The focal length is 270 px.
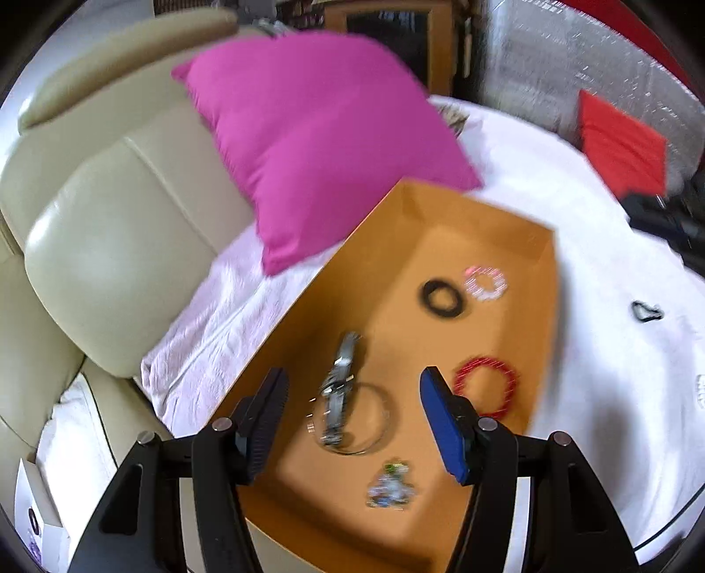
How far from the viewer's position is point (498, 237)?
286 mm

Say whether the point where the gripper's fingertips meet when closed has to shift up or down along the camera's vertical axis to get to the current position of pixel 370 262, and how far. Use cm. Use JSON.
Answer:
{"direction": "up", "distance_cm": 7.6}

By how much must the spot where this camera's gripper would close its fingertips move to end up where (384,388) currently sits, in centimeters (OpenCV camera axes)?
(2.8, 3.8, 8.7)

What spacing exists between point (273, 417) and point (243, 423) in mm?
17

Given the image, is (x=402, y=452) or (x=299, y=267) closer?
(x=402, y=452)

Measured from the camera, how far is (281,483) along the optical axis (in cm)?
17.7

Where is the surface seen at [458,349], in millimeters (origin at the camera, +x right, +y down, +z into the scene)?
(98, 44, 229)

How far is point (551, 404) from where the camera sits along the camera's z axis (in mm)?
184

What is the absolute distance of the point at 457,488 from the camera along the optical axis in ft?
0.53

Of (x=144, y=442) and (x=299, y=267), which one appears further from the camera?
(x=299, y=267)

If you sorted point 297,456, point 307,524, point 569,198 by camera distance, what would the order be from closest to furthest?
point 307,524 < point 297,456 < point 569,198

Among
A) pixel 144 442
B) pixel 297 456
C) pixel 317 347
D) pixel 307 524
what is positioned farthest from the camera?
pixel 317 347

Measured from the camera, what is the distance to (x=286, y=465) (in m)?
0.19

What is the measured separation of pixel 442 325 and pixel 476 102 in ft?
3.22

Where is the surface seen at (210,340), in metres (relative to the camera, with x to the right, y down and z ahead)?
(-0.161, 0.045, 0.279)

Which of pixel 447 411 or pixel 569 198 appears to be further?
pixel 569 198

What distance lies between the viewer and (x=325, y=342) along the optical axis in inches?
9.72

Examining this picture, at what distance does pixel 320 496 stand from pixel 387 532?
60mm

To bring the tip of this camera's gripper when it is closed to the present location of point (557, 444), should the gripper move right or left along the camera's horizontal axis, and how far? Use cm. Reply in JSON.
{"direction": "right", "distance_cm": 6.4}

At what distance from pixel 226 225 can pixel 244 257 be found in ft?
0.17

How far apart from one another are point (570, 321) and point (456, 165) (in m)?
0.28

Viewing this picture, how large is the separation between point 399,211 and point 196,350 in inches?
11.77

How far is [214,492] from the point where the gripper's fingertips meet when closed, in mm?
90

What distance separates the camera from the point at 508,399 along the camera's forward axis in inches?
7.65

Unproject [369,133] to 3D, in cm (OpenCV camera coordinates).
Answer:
(2.3, -19.6, 27.4)

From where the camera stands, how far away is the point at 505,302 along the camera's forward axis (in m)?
0.25

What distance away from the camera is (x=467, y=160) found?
1.261 feet
